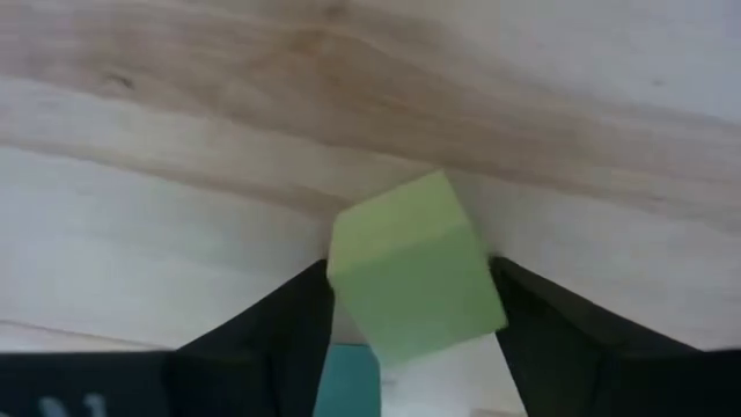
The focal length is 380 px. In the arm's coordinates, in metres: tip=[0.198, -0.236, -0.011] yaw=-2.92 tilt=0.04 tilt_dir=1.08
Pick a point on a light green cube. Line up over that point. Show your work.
Light green cube: pixel (418, 261)
Going straight down, the gripper lands at: (412, 275)
Offset right in the image ≈ -0.001 m
Offset up in the image ≈ 0.019 m
Image right, in the arm's axes = (cos(yaw), sin(yaw)) = (cos(-2.92), sin(-2.92)) = (-0.976, -0.220)
Image up, in the arm's axes = (-sin(yaw), cos(yaw)) = (0.220, -0.976)
Move = offset right * image right + offset up * image up = -0.001 * (-0.976, -0.220) + 0.019 * (0.220, -0.976) = (0.005, -0.018) m
Target = tip + move = (0.198, -0.236) + (0.005, -0.018) = (0.203, -0.254) m
Distance to move = sqrt(0.005^2 + (-0.018)^2) = 0.019 m
Lined up already (within 0.02 m)? 0.019 < 0.02, so yes
